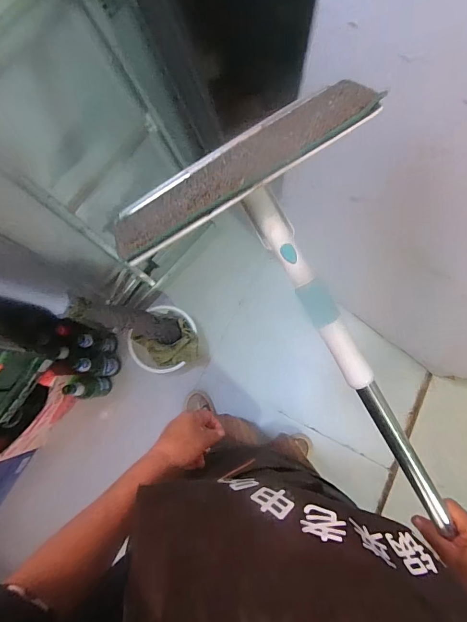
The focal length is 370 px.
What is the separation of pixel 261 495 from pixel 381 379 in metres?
1.142

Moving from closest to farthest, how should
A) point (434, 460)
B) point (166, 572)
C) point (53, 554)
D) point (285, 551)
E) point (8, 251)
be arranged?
point (166, 572) < point (285, 551) < point (53, 554) < point (8, 251) < point (434, 460)

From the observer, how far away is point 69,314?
99.9 centimetres

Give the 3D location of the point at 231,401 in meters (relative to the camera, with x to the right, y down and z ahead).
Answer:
(0.003, 0.338, 1.403)

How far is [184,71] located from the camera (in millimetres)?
1086

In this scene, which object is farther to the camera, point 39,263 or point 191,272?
point 191,272

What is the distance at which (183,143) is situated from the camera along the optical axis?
46.03 inches

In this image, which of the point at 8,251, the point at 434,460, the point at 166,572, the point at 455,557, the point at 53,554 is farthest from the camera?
the point at 434,460

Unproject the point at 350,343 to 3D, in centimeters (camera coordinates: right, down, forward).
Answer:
(13.5, 3.6, 40.8)

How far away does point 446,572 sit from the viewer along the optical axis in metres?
0.261

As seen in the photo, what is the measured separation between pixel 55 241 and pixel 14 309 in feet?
0.884

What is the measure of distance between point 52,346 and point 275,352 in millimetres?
743

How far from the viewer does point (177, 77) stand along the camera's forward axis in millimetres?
1065

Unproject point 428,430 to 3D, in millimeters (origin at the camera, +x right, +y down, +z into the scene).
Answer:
(704, 422, 1260)

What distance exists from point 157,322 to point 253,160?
0.981 m

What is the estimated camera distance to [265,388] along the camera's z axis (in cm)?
139.1

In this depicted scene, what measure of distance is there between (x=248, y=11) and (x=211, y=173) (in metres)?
0.901

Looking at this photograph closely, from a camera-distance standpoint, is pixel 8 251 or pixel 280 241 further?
pixel 8 251

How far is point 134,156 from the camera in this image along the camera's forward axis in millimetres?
1064

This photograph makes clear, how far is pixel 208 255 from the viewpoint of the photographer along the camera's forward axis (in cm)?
136.5

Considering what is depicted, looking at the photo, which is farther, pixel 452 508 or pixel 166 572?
pixel 452 508

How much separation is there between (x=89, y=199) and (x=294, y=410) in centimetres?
97.4

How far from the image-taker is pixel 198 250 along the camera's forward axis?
1364mm
